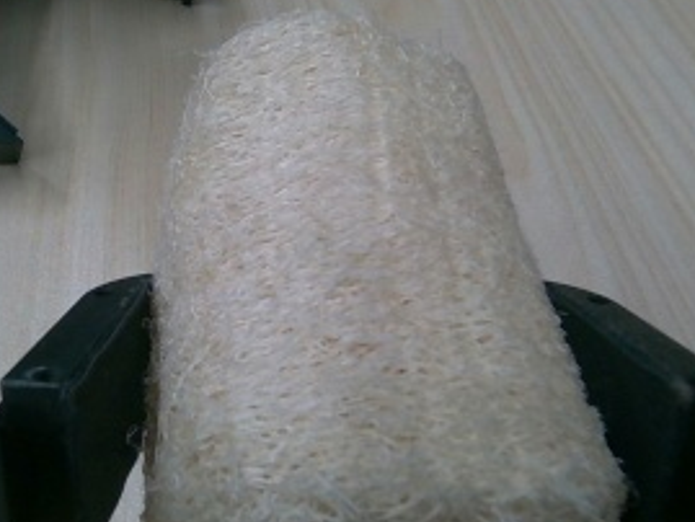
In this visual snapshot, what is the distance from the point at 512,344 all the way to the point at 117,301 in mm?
56

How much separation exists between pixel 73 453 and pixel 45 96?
14.7 centimetres

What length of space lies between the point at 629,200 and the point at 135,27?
16.1 centimetres

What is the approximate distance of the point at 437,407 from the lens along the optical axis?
63 millimetres

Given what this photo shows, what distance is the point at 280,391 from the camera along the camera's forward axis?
63mm

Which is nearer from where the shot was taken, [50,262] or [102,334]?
[102,334]

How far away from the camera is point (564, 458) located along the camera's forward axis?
6.4cm

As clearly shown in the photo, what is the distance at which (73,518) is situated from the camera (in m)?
0.064

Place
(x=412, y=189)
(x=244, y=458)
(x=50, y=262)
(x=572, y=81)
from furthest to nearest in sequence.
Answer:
(x=572, y=81) → (x=50, y=262) → (x=412, y=189) → (x=244, y=458)

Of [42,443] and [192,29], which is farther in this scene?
[192,29]

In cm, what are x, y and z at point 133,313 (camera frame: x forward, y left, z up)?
(7.8, 3.1, -0.8)

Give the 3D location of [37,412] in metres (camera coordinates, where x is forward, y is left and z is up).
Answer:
(0.060, 0.036, -0.017)

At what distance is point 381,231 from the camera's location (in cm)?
7.6

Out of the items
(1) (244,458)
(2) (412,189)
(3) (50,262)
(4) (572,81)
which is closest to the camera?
(1) (244,458)

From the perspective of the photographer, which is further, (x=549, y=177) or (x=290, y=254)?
(x=549, y=177)

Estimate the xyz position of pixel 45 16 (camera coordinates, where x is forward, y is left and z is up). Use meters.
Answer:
(0.193, 0.109, 0.088)

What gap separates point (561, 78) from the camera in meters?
0.168

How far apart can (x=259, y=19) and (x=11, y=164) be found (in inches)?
3.61

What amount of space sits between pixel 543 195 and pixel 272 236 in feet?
0.308

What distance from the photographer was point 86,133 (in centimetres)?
16.2

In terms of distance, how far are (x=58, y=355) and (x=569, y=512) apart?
2.42 inches

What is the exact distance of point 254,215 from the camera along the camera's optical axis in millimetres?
78

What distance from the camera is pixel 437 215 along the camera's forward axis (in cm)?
8.0
